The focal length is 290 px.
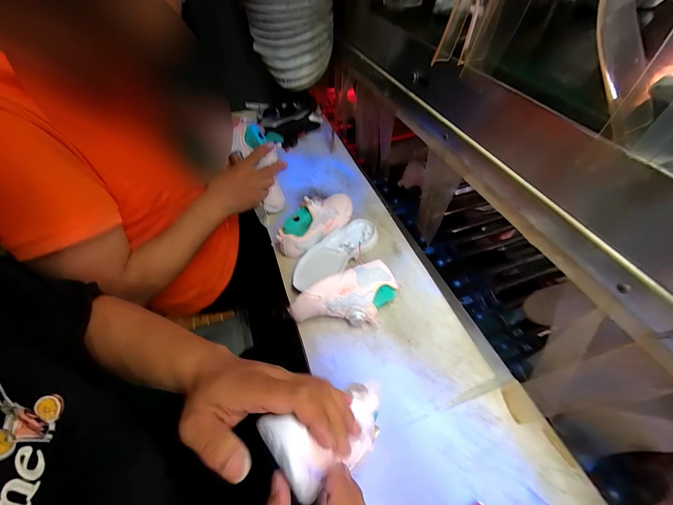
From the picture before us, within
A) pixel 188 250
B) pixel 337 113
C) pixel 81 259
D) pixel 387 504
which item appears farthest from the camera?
pixel 337 113

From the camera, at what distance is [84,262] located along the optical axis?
0.428m

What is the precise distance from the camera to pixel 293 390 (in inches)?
9.38

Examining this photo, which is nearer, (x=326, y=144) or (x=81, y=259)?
(x=81, y=259)

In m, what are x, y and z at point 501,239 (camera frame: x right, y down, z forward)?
(0.392, -0.032, 0.679)

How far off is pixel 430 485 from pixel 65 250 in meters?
0.588

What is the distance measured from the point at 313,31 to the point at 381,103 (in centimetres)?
27.9

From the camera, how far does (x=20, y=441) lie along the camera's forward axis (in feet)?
0.686

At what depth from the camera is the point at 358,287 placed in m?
0.471

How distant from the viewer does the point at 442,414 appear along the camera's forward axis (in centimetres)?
40.3

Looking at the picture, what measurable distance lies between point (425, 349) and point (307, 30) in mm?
759

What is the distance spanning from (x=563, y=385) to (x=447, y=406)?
0.146m

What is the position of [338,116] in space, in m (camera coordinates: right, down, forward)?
(0.009, -0.495, 1.037)

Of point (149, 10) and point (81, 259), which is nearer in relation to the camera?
point (149, 10)

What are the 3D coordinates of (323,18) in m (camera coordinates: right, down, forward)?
(-0.033, -0.569, 0.695)

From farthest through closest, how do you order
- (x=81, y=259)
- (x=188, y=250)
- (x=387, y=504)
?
(x=188, y=250) → (x=81, y=259) → (x=387, y=504)

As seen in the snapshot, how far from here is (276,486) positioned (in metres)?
0.234

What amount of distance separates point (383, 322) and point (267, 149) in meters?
0.407

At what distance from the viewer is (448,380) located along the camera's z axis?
0.433 metres

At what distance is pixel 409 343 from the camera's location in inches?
18.44

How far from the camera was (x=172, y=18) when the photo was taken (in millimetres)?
402

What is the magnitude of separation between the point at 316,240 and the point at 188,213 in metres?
0.235

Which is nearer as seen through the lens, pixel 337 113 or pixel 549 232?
pixel 549 232
